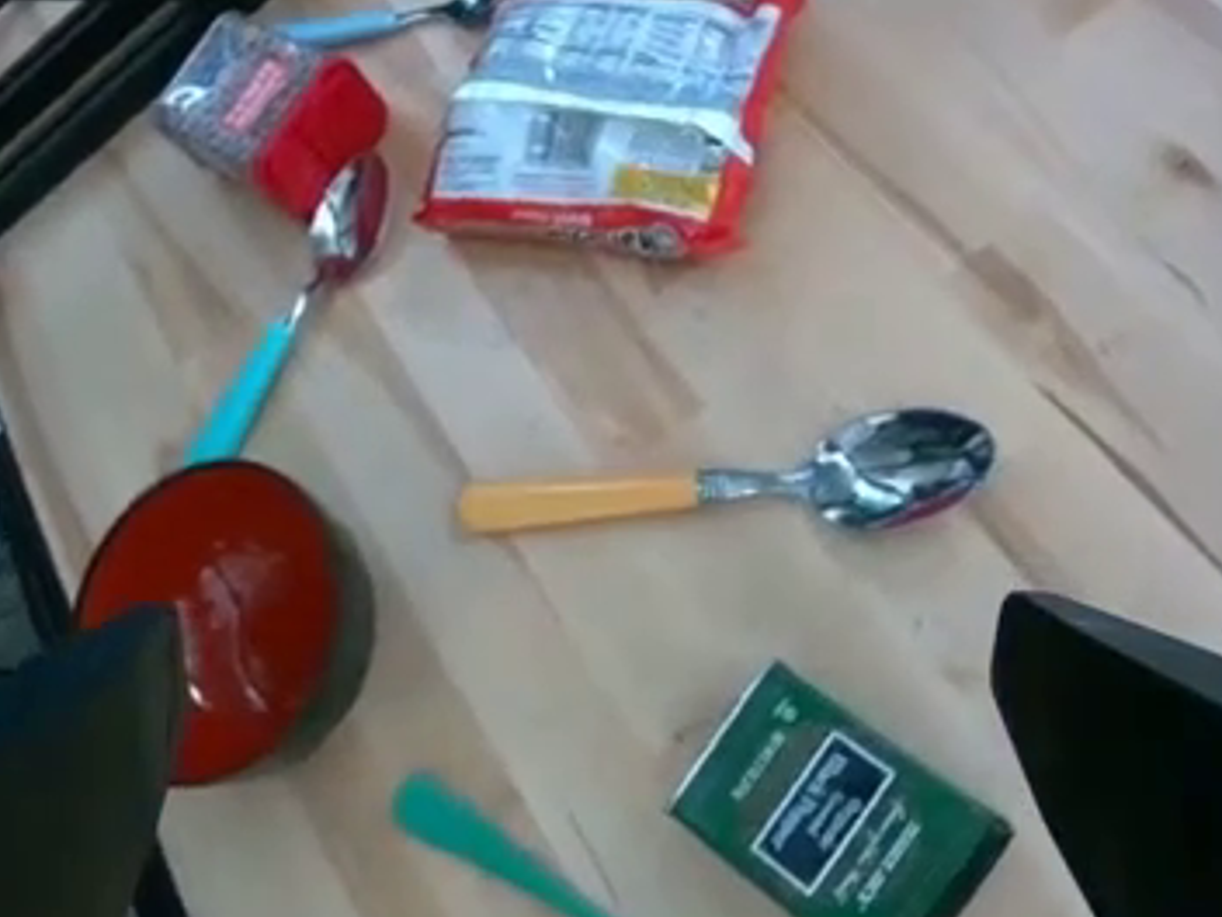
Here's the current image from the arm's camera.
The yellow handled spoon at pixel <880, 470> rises 2 centimeters from the table.
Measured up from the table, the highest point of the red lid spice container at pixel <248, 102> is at 5 centimeters.
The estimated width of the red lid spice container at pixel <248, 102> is 6 centimeters.
